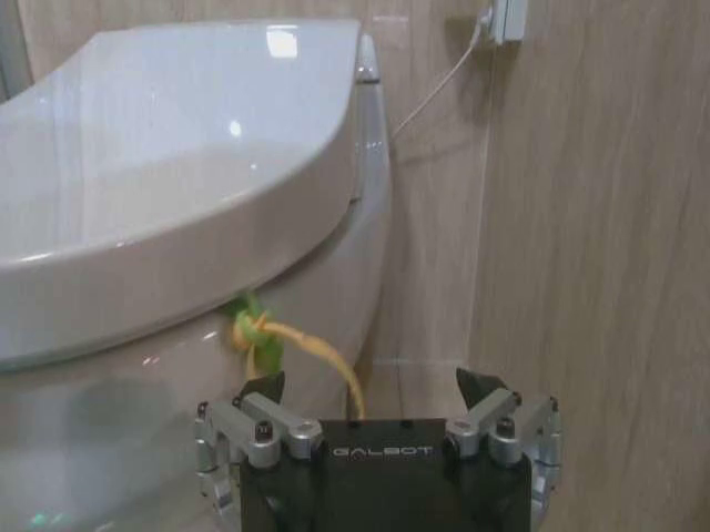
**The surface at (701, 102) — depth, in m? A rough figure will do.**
Close to 0.27 m.

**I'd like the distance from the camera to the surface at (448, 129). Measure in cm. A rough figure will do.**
About 75 cm.

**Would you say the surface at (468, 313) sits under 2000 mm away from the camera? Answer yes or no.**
Yes

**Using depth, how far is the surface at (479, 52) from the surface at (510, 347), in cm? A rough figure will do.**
About 45 cm, straight-line.

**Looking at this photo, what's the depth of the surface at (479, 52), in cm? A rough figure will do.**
The camera is 73 cm from the surface at (479, 52).

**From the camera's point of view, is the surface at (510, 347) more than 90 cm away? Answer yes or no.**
No

